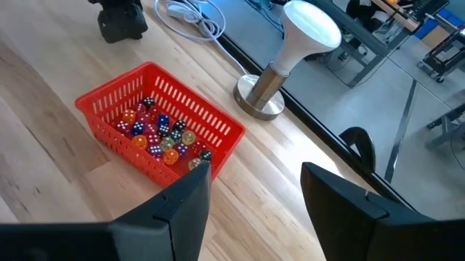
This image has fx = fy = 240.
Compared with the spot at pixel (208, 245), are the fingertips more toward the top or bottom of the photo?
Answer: top
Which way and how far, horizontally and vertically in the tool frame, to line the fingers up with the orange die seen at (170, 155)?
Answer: 9.1 centimeters left; 7.1 centimeters down
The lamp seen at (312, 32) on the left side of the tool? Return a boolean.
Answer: false
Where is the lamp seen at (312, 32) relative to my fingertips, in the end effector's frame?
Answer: 8.9 centimeters right; 6.8 centimeters up; 24.2 centimeters forward
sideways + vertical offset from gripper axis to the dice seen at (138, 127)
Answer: 13.0 centimeters left; 4.1 centimeters down
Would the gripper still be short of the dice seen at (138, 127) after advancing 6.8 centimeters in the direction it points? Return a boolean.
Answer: true
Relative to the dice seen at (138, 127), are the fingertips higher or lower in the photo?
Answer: lower
